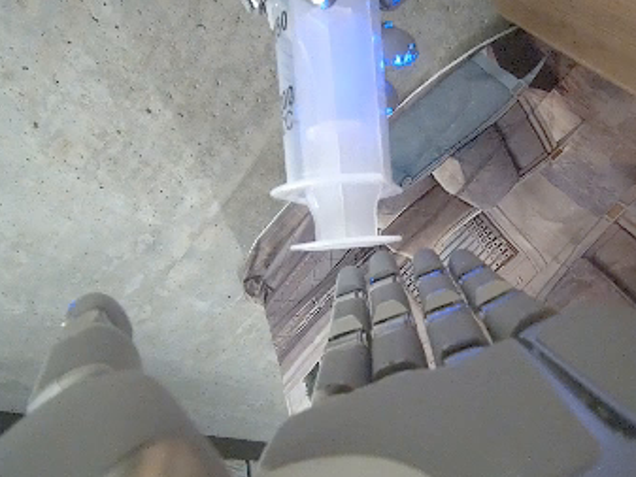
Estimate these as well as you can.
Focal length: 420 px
distance from camera to pixel (165,82)? [millimeters]
Approximately 815 millimetres.
distance from camera to pixel (221,302)? [millimeters]
Approximately 1205 millimetres.
distance from camera to pixel (578,159)? [millimeters]
Approximately 621 millimetres.
distance from camera to pixel (295,264)? [millimeters]
Approximately 1070 millimetres.
distance from camera to pixel (140,82)? [millimeters]
Approximately 806 millimetres.
distance from camera to pixel (66,300)? [millimeters]
Approximately 1066 millimetres.
How far is it from pixel (295,264) over to pixel (66,300)? [millimeters]
roughly 549 millimetres
